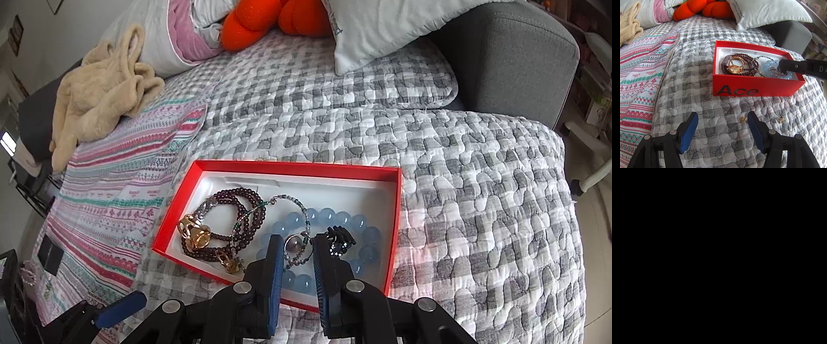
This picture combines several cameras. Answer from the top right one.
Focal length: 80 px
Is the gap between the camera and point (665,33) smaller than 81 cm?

yep

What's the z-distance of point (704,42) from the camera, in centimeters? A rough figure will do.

Around 27 cm.

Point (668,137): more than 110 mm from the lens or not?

nope

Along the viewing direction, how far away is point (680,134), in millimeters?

Approximately 70 mm.

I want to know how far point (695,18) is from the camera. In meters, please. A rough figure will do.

0.49 m or so.

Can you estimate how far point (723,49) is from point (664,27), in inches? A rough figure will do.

The distance is about 23 in.

